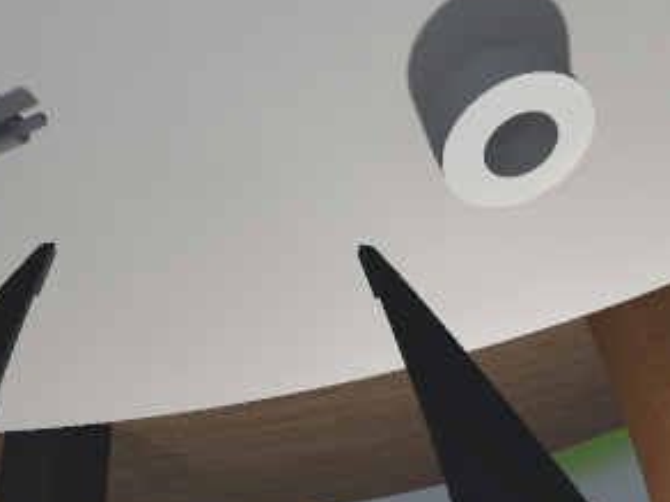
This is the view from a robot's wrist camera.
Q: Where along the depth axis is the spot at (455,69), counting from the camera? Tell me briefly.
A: Maybe 186mm.
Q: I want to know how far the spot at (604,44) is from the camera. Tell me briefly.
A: Estimated at 187mm.
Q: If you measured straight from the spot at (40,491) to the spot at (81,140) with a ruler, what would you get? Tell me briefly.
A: Somewhere around 2188mm.
